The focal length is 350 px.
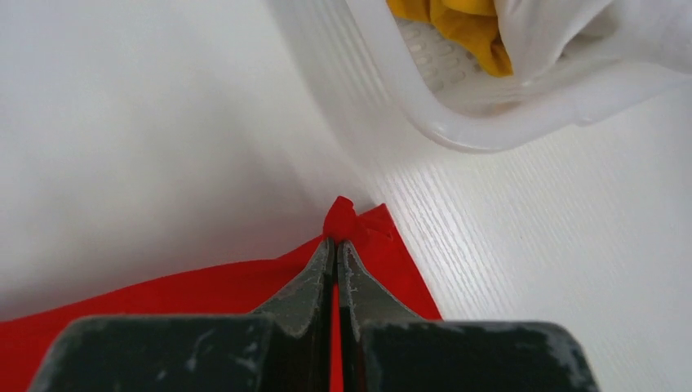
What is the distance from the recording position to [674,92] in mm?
242

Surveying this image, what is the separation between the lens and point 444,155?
0.784 ft

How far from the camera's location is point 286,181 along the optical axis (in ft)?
0.778

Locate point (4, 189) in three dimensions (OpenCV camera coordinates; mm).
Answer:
(-229, -6, 234)

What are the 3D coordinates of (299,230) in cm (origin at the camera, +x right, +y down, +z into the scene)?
(-3.1, 2.2, 23.8)

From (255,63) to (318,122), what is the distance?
0.058m

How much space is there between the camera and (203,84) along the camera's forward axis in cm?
23.6

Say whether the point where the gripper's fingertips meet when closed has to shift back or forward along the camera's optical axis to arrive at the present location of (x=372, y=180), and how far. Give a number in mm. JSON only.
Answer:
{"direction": "forward", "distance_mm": 89}

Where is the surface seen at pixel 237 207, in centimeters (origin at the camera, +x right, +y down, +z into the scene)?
(-7.3, 0.6, 23.7)

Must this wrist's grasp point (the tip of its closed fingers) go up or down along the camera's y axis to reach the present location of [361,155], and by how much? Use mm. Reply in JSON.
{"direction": "up", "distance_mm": 49}

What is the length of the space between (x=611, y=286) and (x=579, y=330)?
0.038 m

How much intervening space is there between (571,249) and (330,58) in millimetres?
211

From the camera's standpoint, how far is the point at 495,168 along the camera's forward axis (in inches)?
9.44

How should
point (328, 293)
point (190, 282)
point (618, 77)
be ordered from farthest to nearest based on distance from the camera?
point (190, 282), point (618, 77), point (328, 293)

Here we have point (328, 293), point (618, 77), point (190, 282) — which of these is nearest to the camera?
point (328, 293)

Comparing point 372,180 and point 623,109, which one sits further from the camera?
point 372,180

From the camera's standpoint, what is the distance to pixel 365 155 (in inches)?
9.37

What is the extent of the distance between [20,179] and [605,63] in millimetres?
338

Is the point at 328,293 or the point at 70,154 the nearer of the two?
the point at 328,293

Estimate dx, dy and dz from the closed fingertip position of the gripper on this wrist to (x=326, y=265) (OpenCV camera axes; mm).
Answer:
(-2, 1, -39)

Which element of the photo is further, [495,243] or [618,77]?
[495,243]

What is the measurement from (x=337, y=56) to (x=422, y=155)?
88 millimetres

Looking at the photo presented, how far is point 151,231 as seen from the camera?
23.6 cm

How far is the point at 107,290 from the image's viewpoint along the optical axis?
9.28 inches

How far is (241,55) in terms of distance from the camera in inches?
9.30

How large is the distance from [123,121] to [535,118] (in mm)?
245

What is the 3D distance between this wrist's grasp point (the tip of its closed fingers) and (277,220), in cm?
9.8
